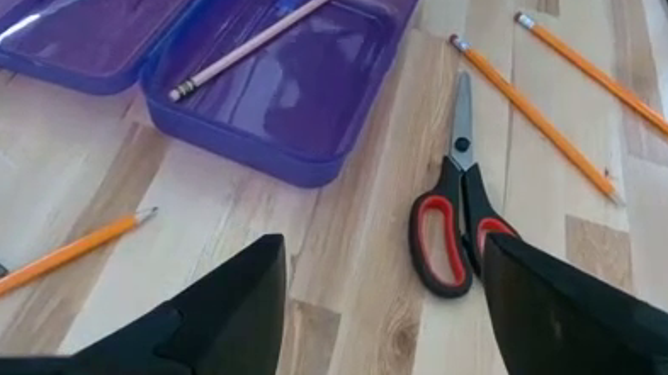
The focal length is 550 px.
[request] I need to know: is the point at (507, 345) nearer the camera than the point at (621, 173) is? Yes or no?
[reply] yes
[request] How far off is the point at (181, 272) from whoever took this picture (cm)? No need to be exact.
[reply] 30 centimeters
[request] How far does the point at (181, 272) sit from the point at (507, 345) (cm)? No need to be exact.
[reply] 24 centimeters
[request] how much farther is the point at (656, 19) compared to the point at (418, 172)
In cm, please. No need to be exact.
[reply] 16 centimeters
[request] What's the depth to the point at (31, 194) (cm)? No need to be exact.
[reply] 32 centimeters
